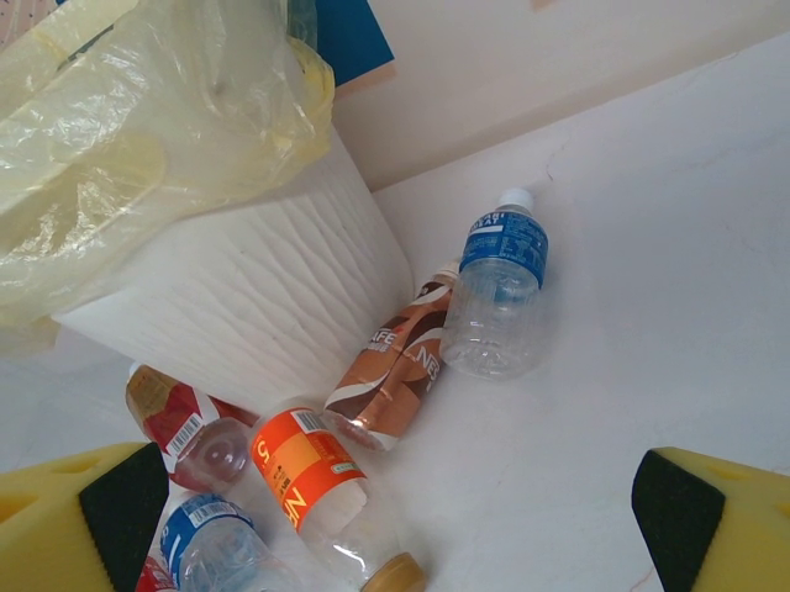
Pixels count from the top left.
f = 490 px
In terms of the image's left and right, which way does the blue-label bottle near (500, 290) go to reach the orange-label bottle near (309, 475)? Answer: left
To end up at the crushed brown bottle near (395, 370), does the bag liner near (161, 136) have to move farther from the camera or closer to it? Answer: farther
In image coordinates, must the orange-label bottle near (309, 475) move up or down to reach the crushed brown bottle near (395, 370)? Answer: up
Hey, can you tell me whether the blue-label bottle near (500, 290) is closer to the camera or farther from it than the bag liner near (161, 136)? Answer: farther
